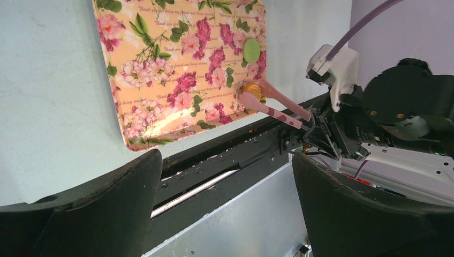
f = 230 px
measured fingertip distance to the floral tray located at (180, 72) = 0.242 metres
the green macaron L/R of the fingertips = right
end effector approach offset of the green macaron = 0.314 metres
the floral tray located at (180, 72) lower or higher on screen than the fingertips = higher
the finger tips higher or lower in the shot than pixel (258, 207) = higher
